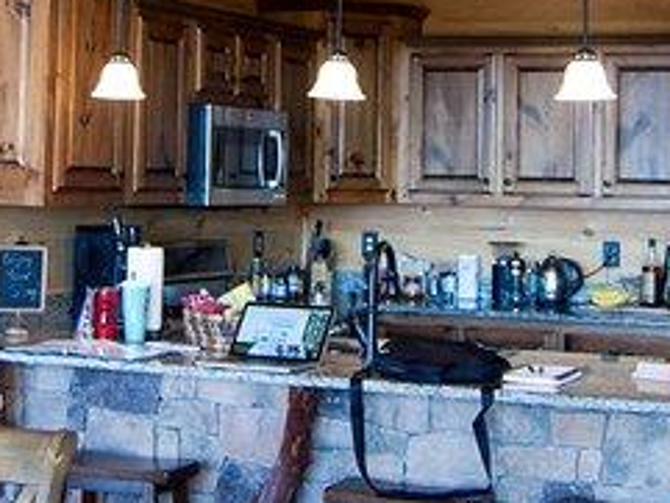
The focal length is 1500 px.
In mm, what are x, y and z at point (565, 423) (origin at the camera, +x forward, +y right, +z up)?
(4354, 658, -492)

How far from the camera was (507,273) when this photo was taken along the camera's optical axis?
714 centimetres

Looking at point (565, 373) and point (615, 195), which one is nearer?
point (565, 373)

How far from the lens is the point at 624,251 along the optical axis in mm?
7149

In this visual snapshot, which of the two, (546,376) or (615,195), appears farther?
(615,195)

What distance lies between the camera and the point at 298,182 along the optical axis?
6.93 m

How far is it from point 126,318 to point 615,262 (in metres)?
2.93

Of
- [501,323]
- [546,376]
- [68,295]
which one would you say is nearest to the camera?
[546,376]

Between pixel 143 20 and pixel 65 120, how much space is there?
0.69m

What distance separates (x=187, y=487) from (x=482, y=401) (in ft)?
3.37

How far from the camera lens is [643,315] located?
21.9 ft

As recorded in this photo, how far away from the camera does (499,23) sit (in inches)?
286

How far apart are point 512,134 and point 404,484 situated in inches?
115

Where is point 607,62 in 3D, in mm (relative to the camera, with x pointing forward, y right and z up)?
(6850, 1232, 858)

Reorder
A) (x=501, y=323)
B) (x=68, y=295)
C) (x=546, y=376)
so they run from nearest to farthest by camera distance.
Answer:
(x=546, y=376) → (x=68, y=295) → (x=501, y=323)

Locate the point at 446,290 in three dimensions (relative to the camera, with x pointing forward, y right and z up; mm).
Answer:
(7273, 533, -186)

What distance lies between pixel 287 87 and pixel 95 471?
9.18 feet

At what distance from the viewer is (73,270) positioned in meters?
5.70

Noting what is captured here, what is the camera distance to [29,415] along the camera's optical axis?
4.93 meters

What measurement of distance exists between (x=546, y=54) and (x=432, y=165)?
746 millimetres

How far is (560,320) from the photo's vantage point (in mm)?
6619

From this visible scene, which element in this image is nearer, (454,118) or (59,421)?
(59,421)

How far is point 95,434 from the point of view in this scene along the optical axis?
4.82 meters
